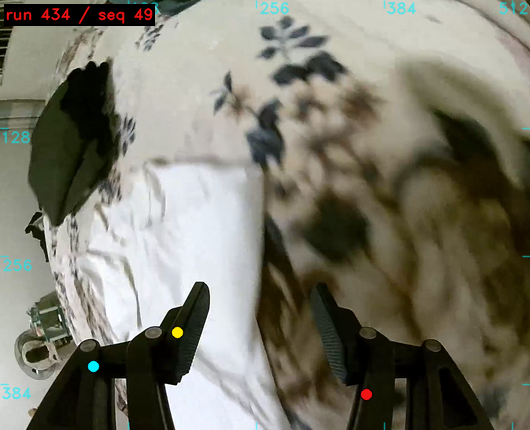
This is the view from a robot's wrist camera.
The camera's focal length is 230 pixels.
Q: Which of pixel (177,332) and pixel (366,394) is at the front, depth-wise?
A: Pixel (366,394)
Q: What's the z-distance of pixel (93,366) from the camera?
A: 4.6 centimetres
